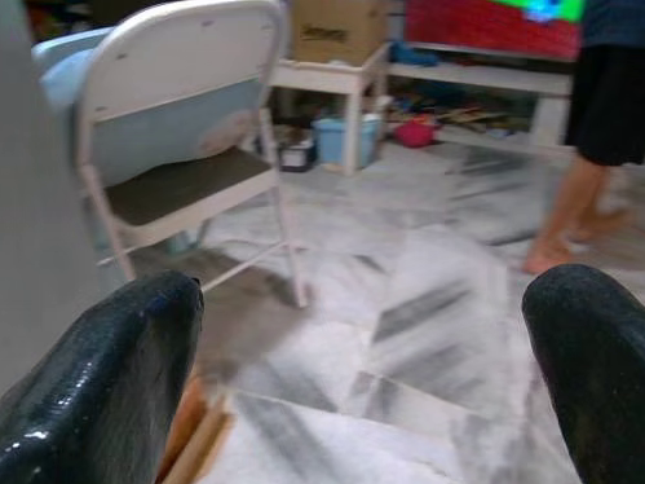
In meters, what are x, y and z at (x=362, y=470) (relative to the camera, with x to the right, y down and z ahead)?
(0.072, 0.407, 0.914)

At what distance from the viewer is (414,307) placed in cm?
128.8

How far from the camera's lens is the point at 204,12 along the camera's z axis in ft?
2.597

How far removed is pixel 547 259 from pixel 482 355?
0.402 m

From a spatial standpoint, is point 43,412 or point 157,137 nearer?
point 43,412

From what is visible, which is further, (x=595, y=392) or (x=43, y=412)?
(x=595, y=392)

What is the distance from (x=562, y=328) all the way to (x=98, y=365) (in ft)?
0.238

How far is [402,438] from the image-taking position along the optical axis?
38.20 inches

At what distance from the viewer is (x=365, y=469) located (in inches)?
36.08

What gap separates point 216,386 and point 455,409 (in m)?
0.489

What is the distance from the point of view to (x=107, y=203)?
36.15 inches

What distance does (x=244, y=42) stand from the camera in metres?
0.901

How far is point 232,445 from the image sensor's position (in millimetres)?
954

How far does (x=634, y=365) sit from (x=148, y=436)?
70 millimetres

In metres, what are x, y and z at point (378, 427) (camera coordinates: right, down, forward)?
(0.108, 0.358, 0.991)

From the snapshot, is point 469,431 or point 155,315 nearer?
point 155,315

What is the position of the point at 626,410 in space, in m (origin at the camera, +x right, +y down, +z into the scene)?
(0.042, 0.023, 0.071)

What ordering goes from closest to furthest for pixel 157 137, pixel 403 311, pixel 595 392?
pixel 595 392 → pixel 157 137 → pixel 403 311

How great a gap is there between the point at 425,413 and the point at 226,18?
796 millimetres

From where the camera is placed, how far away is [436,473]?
0.914 m

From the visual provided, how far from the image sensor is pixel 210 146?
1062mm

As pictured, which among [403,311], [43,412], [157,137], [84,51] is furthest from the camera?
[403,311]

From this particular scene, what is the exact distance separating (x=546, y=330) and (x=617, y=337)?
0.021 m
